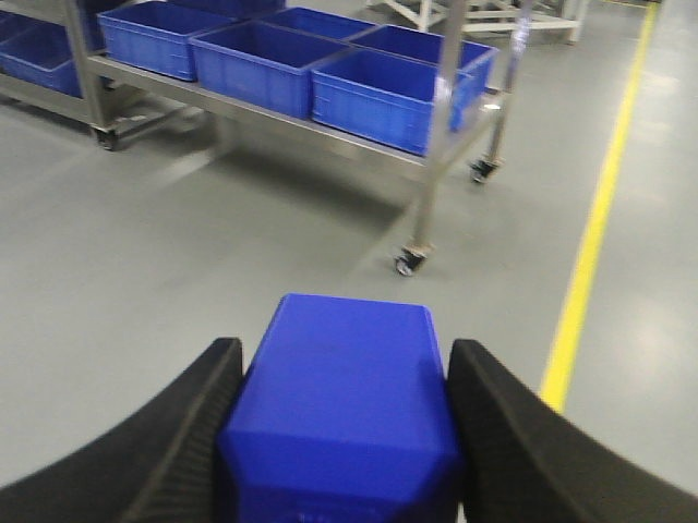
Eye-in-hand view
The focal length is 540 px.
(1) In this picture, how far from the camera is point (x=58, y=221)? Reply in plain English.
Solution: Around 1.83 m.
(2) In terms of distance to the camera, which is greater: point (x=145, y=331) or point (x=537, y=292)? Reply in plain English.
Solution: Farther: point (x=537, y=292)
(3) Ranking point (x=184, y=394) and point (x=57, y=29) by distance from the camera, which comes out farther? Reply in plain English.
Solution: Point (x=57, y=29), it's more distant.
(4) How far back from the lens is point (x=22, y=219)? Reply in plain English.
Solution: The depth is 1.83 m.
